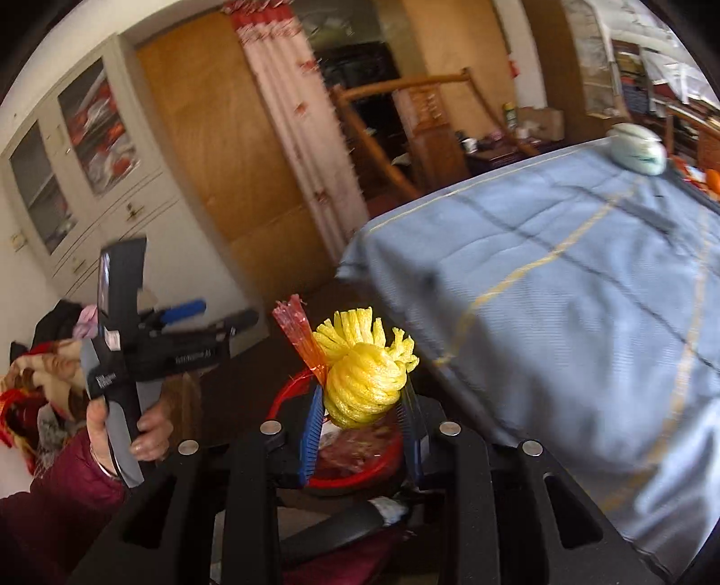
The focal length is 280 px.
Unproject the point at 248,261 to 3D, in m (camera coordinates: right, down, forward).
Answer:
(-0.693, -0.262, 1.570)

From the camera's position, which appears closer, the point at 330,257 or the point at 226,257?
the point at 226,257

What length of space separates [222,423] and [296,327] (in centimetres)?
124.3

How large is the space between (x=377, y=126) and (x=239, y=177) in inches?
89.12

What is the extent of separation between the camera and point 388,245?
10.75 inches

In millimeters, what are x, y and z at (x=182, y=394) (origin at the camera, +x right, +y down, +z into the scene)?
(-805, 402, 999)

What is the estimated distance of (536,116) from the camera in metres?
1.515

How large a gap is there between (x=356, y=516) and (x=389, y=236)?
11.64 inches

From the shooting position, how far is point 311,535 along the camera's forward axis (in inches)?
8.16

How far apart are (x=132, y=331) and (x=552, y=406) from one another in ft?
0.879

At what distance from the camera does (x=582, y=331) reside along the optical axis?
13.7 centimetres

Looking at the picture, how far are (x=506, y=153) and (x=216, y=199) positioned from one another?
1728 mm

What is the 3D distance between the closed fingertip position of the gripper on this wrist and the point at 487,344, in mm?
93

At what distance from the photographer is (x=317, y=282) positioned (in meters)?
1.833

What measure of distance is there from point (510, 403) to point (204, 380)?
152.3cm

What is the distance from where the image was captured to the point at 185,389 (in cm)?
106.1

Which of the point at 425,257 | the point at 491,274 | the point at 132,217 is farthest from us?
the point at 132,217

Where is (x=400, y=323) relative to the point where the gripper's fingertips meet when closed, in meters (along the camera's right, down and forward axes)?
(0.030, -0.021, 0.099)

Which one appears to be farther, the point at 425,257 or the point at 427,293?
the point at 425,257

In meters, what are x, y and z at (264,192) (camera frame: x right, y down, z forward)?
(-0.556, -0.636, 1.415)

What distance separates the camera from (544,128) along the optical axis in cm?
151.5

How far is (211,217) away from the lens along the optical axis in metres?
1.333

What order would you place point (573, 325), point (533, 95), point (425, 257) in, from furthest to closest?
point (533, 95)
point (425, 257)
point (573, 325)

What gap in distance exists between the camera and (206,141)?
3.633 feet

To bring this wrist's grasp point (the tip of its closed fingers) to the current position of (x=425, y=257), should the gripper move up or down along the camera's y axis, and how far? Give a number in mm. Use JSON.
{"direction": "up", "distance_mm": 79}

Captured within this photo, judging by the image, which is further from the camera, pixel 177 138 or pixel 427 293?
pixel 177 138

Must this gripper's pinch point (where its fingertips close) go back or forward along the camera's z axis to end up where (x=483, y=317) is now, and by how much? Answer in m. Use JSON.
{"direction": "forward", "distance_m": 0.049}
